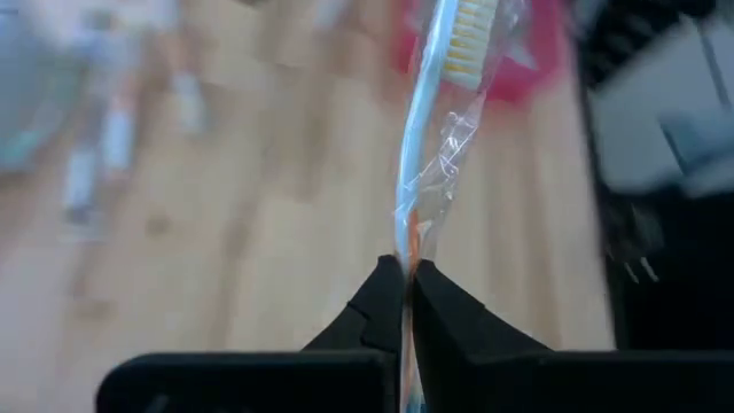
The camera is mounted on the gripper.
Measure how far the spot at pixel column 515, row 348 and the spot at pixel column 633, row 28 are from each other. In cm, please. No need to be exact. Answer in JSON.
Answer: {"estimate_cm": 75}
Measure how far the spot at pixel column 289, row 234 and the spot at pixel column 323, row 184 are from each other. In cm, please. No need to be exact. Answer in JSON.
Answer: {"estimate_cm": 6}
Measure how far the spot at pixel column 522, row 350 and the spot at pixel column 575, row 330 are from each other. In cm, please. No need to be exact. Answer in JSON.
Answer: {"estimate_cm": 37}
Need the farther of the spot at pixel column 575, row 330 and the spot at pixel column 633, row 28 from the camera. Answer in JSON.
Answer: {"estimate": "spot at pixel column 633, row 28"}
